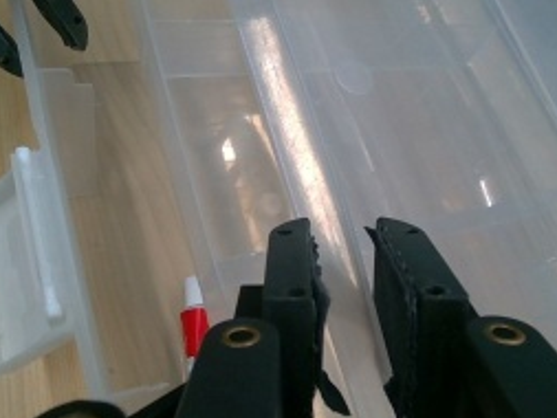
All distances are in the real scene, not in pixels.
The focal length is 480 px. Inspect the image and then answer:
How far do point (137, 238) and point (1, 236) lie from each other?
86 mm

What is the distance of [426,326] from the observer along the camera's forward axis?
0.247 feet

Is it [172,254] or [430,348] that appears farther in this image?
[172,254]

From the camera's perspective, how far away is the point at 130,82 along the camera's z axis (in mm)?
315

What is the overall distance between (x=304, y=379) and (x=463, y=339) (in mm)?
26

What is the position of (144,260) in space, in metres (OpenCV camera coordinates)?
(-0.073, 0.029, 0.265)

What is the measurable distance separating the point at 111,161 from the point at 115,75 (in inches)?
2.51

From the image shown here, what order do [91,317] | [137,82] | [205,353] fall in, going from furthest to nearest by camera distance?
[137,82], [91,317], [205,353]

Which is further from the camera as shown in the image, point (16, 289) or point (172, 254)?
point (172, 254)

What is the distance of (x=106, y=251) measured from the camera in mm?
261

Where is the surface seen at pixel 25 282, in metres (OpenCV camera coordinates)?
(-0.090, 0.026, 0.174)

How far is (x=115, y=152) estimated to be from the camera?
28.8 centimetres

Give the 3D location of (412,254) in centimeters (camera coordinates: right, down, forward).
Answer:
(2.5, 0.9, 8.9)

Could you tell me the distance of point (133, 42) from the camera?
329 millimetres

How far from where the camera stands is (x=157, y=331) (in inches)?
9.87

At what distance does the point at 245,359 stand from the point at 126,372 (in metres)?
0.195

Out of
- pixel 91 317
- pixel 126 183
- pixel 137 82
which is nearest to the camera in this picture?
pixel 91 317

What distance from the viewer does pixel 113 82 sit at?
1.017 feet

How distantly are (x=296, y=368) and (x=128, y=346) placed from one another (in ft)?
0.616

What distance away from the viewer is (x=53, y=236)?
15.7cm

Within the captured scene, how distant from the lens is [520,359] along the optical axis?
0.205ft
